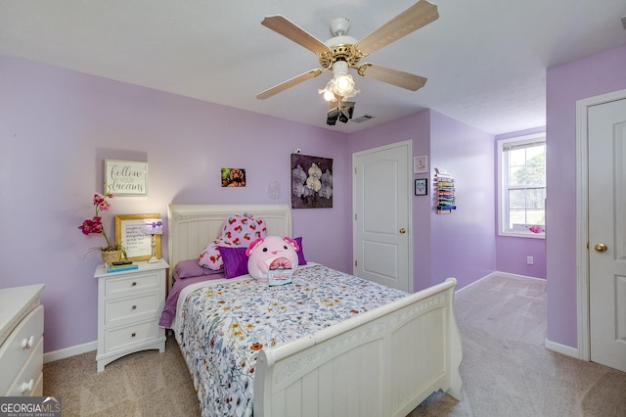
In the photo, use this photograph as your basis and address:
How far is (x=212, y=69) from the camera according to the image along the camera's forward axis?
2.24 meters

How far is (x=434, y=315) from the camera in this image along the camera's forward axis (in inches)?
66.7

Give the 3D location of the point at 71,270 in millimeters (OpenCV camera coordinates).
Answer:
(-2103, 542, 2289)

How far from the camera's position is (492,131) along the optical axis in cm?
427

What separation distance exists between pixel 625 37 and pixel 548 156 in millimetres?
904

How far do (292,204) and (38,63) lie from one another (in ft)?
8.89

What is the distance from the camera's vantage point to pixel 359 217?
411 cm

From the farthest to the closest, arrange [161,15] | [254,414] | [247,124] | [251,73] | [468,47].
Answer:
[247,124] > [251,73] > [468,47] > [161,15] > [254,414]

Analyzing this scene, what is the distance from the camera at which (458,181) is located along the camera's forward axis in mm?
3666

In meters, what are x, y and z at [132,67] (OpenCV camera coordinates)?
(-1.52, -1.19, 2.21)

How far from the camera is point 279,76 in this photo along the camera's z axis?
91.7 inches

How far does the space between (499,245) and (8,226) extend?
622 cm

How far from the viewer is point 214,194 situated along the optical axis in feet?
9.84

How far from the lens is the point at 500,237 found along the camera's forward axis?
15.0ft

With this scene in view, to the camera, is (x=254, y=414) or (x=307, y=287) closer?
(x=254, y=414)

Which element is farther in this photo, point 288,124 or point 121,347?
point 288,124

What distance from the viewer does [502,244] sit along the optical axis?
457 centimetres

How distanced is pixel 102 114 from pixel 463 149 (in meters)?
4.29

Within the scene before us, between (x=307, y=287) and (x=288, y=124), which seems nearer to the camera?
(x=307, y=287)

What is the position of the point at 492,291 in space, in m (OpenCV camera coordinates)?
(2.64, 1.21, 3.85)

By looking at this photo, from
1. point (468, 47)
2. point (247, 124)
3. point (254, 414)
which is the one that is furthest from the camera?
point (247, 124)

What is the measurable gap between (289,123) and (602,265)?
11.3 ft

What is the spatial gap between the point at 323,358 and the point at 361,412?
42 centimetres
